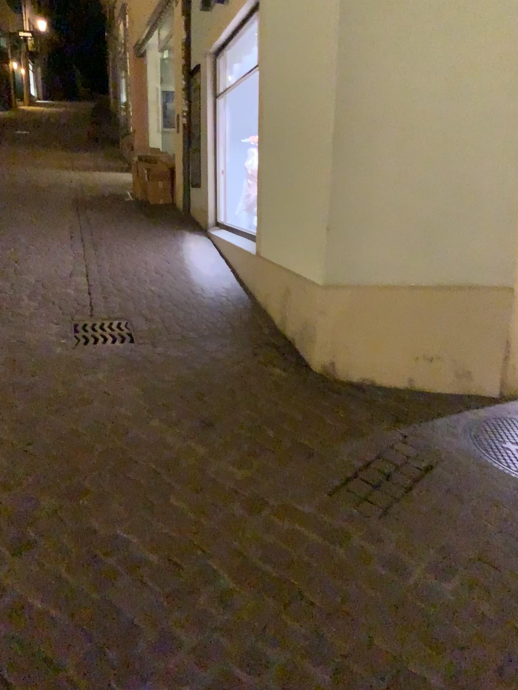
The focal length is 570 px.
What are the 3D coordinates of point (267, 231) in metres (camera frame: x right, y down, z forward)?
(0.07, -0.76, 4.14)

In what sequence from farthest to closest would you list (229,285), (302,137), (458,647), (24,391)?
1. (229,285)
2. (302,137)
3. (24,391)
4. (458,647)

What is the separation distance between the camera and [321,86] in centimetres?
297

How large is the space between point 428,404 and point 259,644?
71.5 inches

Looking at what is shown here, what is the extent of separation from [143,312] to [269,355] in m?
1.13

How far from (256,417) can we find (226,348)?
0.86 m

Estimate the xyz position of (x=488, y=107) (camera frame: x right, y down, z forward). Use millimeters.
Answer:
(1156, -1153, 2875)

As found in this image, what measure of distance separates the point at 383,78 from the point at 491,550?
2195 mm

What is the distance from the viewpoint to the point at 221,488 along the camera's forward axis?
2164 millimetres

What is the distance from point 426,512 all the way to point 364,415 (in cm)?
76

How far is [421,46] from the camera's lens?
280cm

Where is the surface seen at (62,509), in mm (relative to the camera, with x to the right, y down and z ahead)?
(-670, 589, 1959)

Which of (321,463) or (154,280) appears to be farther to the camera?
(154,280)

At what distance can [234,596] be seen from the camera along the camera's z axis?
1.67 m

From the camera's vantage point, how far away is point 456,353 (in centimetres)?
318

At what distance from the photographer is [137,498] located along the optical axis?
2.05 metres

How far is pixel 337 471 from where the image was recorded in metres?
2.34

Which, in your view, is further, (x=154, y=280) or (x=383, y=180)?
(x=154, y=280)

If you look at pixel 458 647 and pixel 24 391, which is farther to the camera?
pixel 24 391

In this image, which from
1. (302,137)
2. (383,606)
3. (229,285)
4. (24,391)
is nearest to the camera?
(383,606)

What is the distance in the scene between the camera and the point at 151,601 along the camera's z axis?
5.33 feet

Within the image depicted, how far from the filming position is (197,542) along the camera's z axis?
1875 mm

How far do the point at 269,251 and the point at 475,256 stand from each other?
1.52 meters
